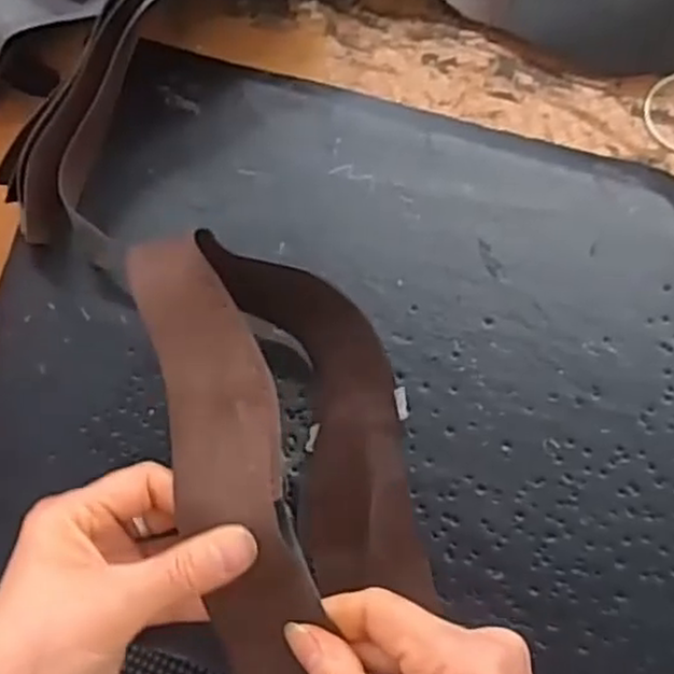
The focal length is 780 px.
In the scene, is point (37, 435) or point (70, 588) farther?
point (37, 435)

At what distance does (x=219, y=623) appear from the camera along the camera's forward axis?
0.978ft

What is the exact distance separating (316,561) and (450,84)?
0.924 feet

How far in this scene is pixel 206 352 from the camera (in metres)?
0.325

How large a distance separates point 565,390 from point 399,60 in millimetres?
211

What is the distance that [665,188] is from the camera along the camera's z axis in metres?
0.456

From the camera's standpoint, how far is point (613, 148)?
0.475m

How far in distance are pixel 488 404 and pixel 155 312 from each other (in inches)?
6.92

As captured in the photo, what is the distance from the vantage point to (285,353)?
0.404 m

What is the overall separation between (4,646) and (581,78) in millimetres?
425

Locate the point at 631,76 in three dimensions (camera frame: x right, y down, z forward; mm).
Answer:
(159, -137, 486)

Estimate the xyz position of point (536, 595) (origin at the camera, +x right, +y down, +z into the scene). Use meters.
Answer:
(0.095, 0.127, 0.372)

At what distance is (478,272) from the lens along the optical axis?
42.4 cm

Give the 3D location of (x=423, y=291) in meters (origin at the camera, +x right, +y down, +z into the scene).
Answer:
(0.042, -0.019, 0.418)

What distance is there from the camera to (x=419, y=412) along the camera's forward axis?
0.397 m

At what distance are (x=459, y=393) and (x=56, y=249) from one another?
222 mm

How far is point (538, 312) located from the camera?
0.418m

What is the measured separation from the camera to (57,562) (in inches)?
10.92

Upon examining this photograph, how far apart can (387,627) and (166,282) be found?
165mm
